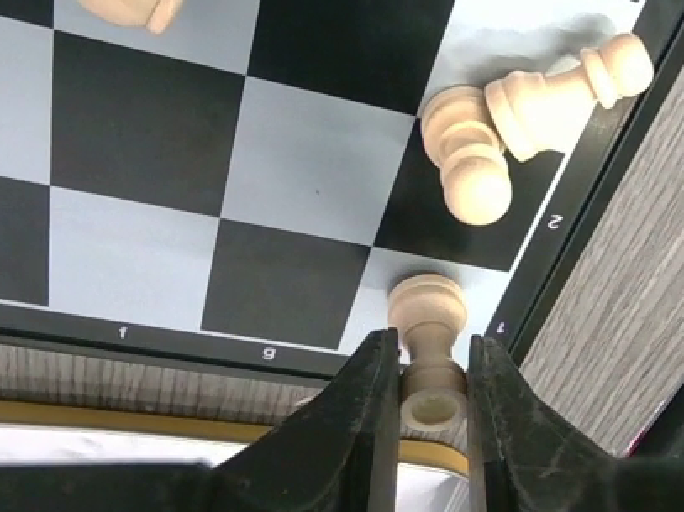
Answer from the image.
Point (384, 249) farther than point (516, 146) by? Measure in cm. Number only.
3.2
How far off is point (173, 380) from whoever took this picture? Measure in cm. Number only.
20.3
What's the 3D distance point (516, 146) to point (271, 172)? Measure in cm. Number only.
4.8
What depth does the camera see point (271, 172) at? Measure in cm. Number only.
14.4
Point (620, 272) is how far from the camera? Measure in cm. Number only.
18.1
